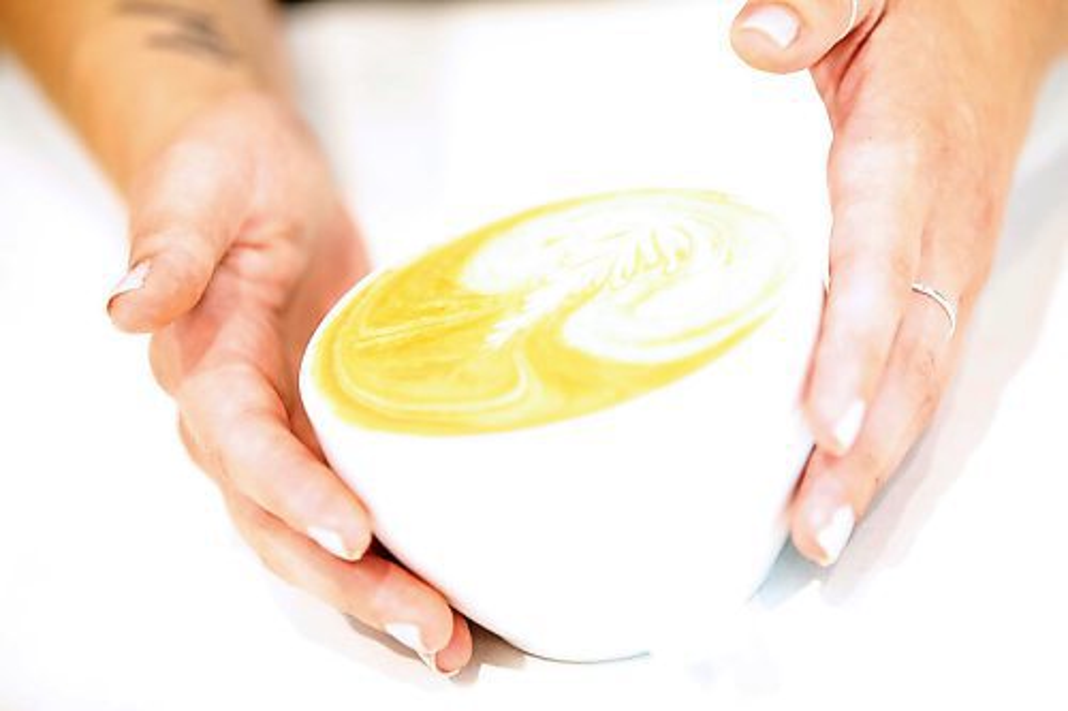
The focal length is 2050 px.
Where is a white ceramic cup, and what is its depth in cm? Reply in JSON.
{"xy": [605, 496], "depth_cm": 42.4}
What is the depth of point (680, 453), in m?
0.42
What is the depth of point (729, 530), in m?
0.45
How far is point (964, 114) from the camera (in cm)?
51.4
